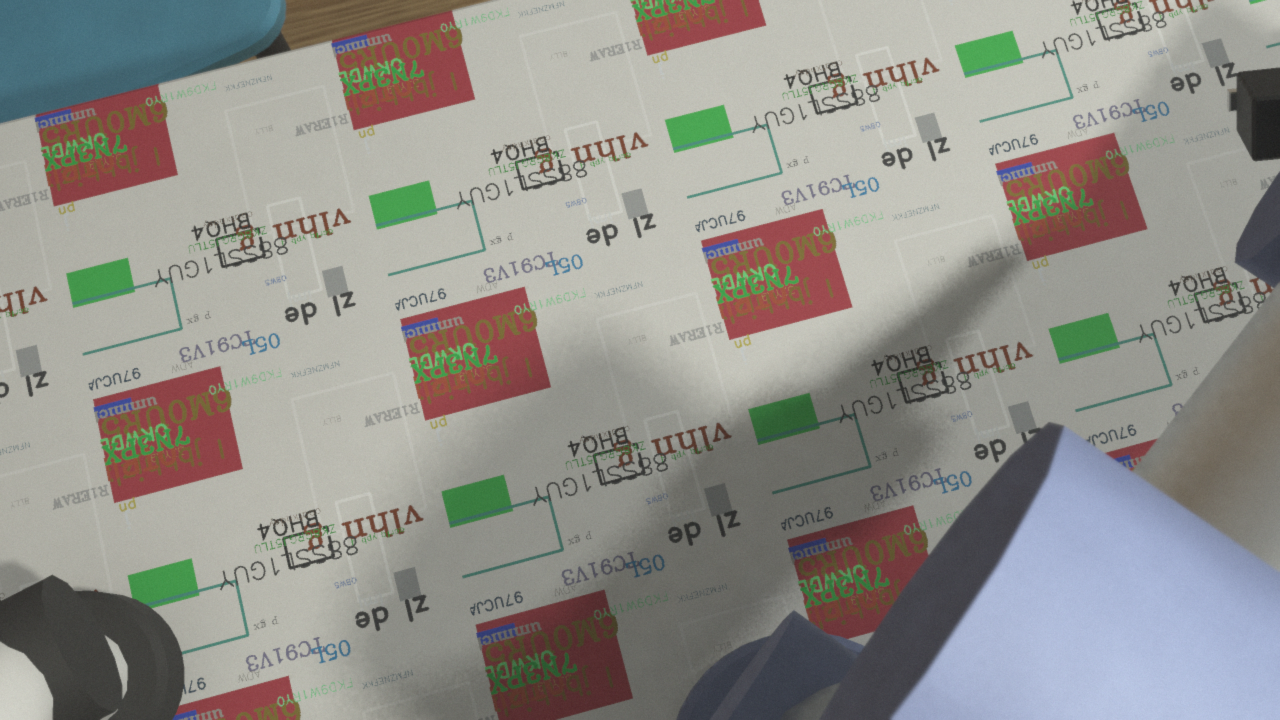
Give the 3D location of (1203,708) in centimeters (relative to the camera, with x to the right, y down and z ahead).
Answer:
(9.1, 5.6, 24.8)

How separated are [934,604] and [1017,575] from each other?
0.127 feet

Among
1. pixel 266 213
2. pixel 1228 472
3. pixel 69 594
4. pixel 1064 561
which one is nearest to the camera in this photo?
pixel 1064 561

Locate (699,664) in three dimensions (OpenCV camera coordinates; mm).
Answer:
(29, 149, 750)

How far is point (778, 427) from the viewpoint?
77.3 centimetres

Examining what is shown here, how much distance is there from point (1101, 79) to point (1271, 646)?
603mm

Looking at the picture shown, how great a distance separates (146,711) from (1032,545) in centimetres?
55.8

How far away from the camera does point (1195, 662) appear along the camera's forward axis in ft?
0.827

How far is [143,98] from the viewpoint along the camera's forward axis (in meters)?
0.807

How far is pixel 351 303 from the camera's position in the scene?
2.577ft

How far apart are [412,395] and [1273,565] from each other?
539 millimetres

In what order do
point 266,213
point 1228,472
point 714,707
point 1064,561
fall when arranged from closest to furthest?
point 1064,561 → point 1228,472 → point 714,707 → point 266,213

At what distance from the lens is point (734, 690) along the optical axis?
0.642m

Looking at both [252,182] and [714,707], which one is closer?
[714,707]

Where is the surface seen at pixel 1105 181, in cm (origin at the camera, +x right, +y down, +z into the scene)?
(24.3, -9.3, 79.9)

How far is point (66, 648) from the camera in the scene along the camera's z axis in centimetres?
61.7

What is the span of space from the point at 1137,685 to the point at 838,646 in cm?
37.1

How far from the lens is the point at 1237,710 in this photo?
0.817ft

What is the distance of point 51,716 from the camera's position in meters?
0.612

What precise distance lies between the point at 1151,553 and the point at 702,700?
0.472 meters

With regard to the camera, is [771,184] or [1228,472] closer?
[1228,472]

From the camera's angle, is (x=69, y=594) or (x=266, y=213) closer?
(x=69, y=594)

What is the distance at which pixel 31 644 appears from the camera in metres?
0.609
